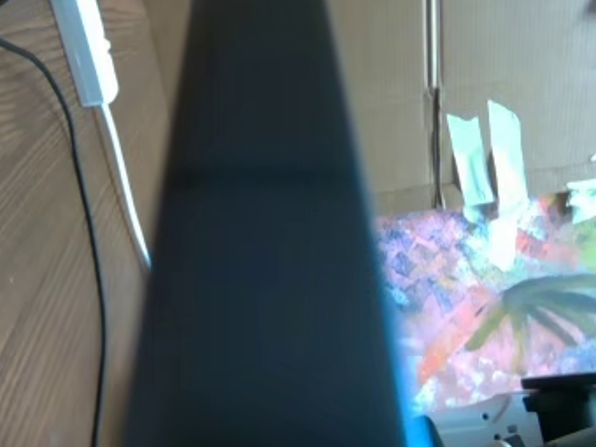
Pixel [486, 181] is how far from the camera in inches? Approximately 40.9 inches
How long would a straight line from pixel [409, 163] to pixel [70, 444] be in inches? Approximately 38.0 inches
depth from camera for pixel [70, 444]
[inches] Approximately 3.3 inches
